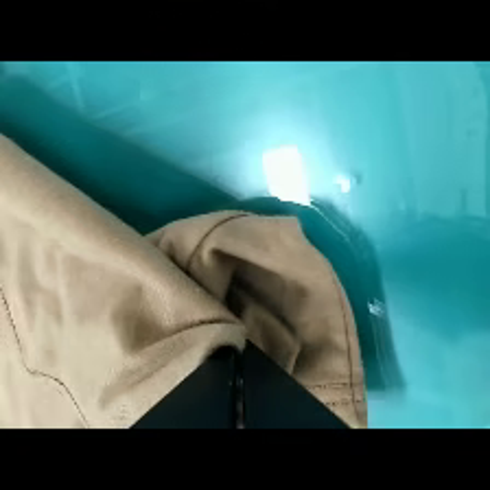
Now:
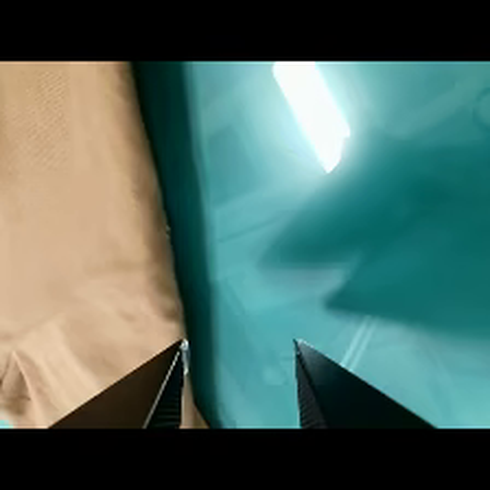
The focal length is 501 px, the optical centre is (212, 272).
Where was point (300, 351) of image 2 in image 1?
on the gripper
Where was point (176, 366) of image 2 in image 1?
on the gripper
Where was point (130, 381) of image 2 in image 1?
on the gripper
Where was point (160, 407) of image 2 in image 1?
on the gripper
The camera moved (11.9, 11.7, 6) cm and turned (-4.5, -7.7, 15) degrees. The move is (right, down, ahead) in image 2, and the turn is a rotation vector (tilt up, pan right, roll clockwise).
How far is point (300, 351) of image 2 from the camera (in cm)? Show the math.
Match in image 1: it moves with the camera, so can't triangulate
Estimated depth ≈ 15.5 cm
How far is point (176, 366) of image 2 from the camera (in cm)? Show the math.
Match in image 1: it moves with the camera, so can't triangulate
Estimated depth ≈ 14.8 cm
